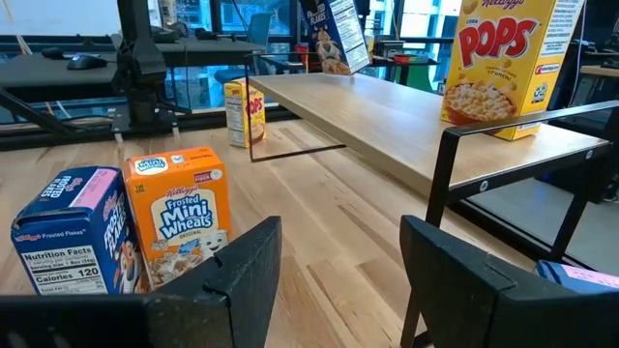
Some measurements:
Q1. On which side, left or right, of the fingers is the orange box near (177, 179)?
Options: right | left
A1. left

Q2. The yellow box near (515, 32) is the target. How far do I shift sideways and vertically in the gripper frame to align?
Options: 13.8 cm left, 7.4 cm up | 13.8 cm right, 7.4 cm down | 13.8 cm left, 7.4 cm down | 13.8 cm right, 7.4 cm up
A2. 13.8 cm right, 7.4 cm up

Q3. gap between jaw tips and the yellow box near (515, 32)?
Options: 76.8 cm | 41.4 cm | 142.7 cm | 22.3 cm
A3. 22.3 cm

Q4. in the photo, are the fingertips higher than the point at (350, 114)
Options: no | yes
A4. no

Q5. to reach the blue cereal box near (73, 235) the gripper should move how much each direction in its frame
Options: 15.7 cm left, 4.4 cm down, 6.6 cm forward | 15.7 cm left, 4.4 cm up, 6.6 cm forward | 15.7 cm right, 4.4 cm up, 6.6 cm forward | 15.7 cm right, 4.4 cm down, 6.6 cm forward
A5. 15.7 cm left, 4.4 cm down, 6.6 cm forward

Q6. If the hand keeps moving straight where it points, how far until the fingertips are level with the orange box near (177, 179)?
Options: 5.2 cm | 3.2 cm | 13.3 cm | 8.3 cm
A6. 13.3 cm

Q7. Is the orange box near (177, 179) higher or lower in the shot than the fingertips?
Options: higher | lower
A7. higher

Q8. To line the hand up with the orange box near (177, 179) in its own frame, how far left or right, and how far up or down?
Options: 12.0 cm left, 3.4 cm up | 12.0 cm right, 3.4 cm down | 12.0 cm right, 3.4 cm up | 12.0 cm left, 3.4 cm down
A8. 12.0 cm left, 3.4 cm down

